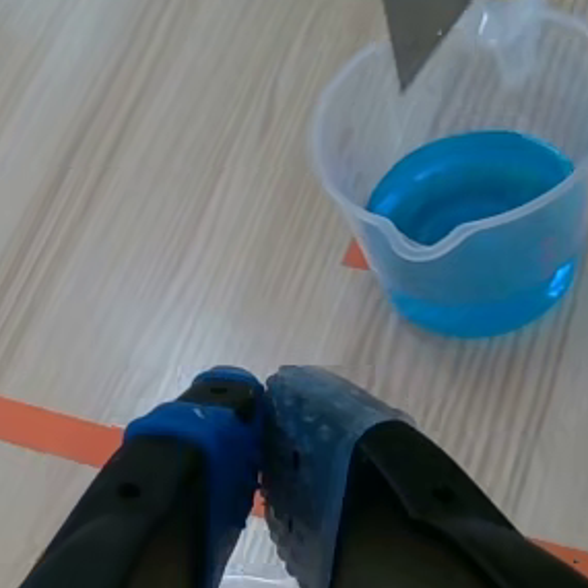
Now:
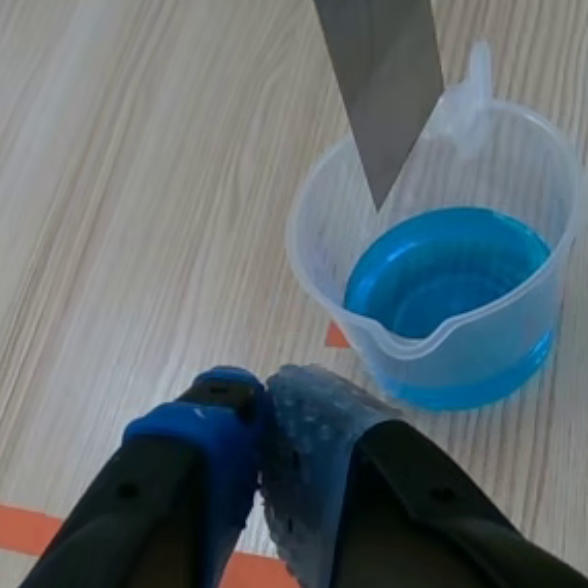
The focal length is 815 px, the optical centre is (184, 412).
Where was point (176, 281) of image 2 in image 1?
[199, 191]
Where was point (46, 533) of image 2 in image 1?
[41, 426]
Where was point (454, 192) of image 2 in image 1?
[492, 114]
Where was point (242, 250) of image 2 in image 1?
[270, 165]
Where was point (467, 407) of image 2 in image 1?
[477, 335]
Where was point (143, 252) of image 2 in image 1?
[170, 160]
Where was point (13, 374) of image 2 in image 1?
[26, 269]
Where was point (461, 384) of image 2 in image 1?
[473, 306]
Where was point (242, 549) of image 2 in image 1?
hidden
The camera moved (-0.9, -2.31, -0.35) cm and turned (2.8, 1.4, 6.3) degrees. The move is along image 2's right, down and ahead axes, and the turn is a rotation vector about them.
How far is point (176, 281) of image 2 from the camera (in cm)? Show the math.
Match in image 1: (199, 191)
Lens distortion: small
Corrected for the turn = (199, 191) rotated by (-2.8, -1.4, -6.3) degrees = (157, 234)
Disparity in y = 234 - 281 = -47 px
Pixels from centre = 234 - 412 = -178 px
Depth = (focal length * move down - pixels from centre * move ahead) / disparity = (815 * (-2.31) - (-178) * (-0.35)) / (-47) = (-1882.65 - 62.3) / (-47) = -1944.95 / (-47) = 41.4 cm
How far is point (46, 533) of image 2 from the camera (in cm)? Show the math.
Match in image 1: (41, 426)
Lens distortion: small
Corrected for the turn = (41, 426) rotated by (-2.8, -1.4, -6.3) degrees = (25, 483)
Disparity in y = 483 - 533 = -50 px
Pixels from centre = 483 - 412 = 71 px
Depth = (focal length * move down - pixels from centre * move ahead) / disparity = (815 * (-2.31) - 71 * (-0.35)) / (-50) = (-1882.65 - (-24.85)) / (-50) = -1857.8 / (-50) = 37.2 cm
